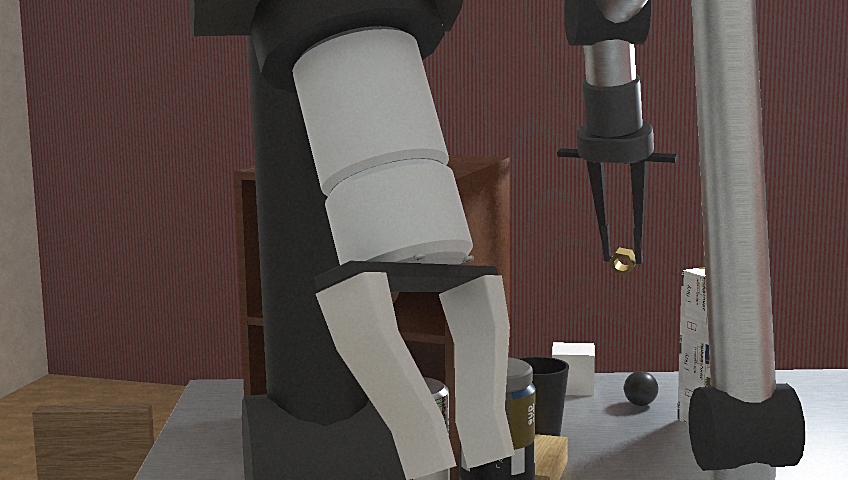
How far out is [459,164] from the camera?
1198 mm

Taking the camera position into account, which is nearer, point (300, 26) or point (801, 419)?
point (300, 26)

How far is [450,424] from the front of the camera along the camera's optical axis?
1.134 metres

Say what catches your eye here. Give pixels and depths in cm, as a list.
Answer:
- block [578, 366]: 141.4 cm
- nut [620, 267]: 132.2 cm

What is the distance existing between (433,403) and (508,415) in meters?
0.580

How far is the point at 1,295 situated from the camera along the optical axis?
4291 millimetres

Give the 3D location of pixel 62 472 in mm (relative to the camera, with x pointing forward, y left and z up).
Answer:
(2774, 842, -542)

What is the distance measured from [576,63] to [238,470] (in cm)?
277.5

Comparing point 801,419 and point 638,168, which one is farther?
point 638,168

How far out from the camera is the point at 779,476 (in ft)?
3.850

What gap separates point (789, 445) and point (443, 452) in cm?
54.8

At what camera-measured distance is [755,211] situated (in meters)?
0.942

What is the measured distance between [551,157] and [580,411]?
2549 mm

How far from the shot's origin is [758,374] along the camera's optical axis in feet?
3.059

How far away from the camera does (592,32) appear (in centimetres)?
116.9

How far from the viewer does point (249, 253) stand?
119.2 centimetres

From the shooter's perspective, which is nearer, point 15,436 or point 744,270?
point 744,270

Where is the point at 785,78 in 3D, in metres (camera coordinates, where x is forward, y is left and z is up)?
(3.606, -1.095, 0.489)
